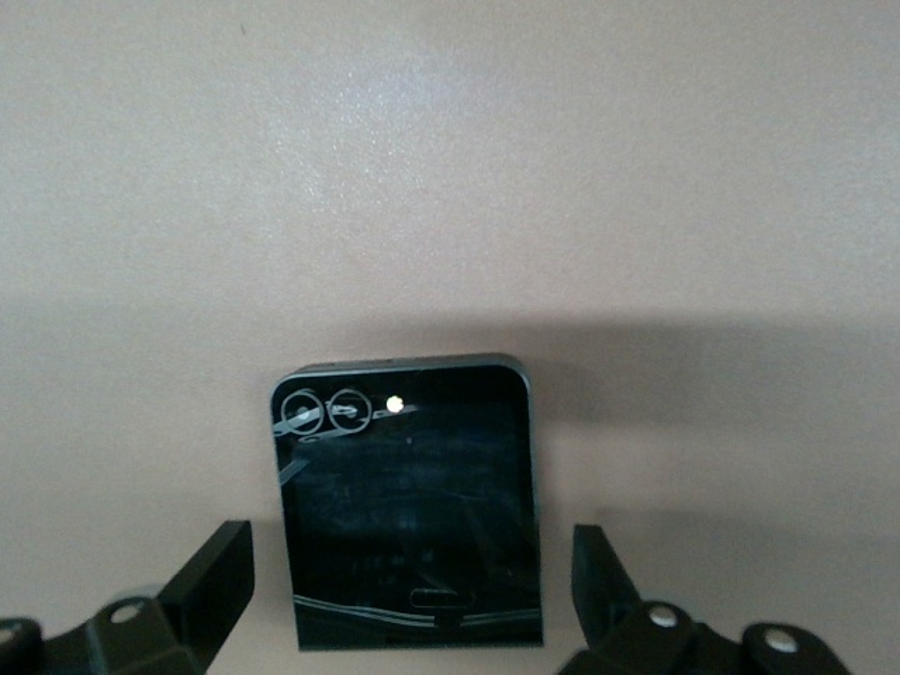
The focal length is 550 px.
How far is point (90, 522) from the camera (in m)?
0.177
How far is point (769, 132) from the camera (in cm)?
14.6
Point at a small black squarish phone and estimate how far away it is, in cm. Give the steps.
Pixel: (404, 453)
Endpoints: (397, 360), (416, 646)
Size in pixels = √((416 - 397)² + (646 - 360)²) = 287 px
Actual size ≈ 8.3 cm
Distance = focal length · actual size / size in pixels = 550 · 8.3 / 287 = 15.9 cm
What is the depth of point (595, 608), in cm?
12.4
